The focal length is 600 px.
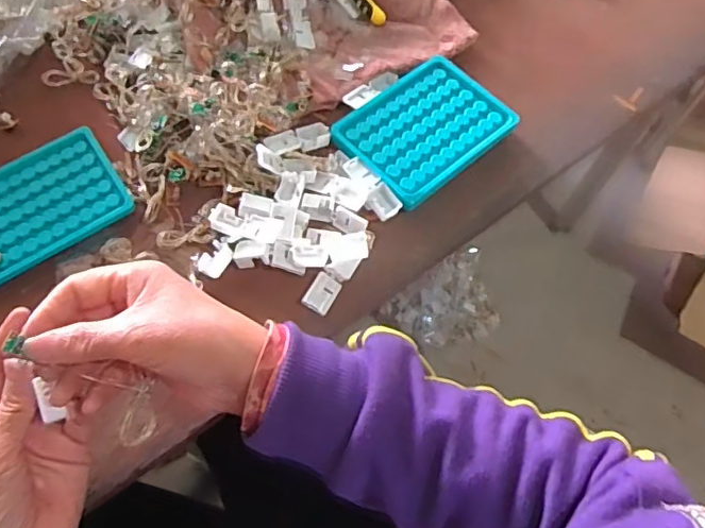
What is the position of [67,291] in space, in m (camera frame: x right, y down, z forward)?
(-0.154, 0.015, 0.310)

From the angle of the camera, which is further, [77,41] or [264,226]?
[77,41]

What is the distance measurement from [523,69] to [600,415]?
822 mm

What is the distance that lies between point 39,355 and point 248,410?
109 millimetres

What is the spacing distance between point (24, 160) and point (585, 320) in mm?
1087

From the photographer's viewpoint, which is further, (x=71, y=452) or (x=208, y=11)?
(x=208, y=11)

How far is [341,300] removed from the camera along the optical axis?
0.450 meters

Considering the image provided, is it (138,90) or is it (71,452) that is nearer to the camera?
(71,452)

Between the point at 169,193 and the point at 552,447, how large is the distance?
321 mm

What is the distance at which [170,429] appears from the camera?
1.316 feet

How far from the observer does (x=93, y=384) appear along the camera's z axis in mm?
314

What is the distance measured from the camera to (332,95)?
0.521 metres

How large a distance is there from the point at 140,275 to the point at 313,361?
10.4 cm

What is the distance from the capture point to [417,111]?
1.669 feet

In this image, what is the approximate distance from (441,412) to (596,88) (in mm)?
371

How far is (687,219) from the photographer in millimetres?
1206

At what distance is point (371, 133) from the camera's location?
49.3cm

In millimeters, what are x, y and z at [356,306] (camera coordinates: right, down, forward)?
(1, 30, 454)

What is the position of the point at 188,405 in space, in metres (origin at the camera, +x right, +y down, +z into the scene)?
(-0.113, 0.095, 0.407)

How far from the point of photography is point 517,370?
1189 millimetres

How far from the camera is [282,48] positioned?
515 mm

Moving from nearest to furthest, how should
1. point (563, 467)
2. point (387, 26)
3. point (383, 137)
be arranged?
point (563, 467) < point (383, 137) < point (387, 26)

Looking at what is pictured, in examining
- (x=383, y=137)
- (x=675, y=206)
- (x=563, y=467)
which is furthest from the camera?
(x=675, y=206)
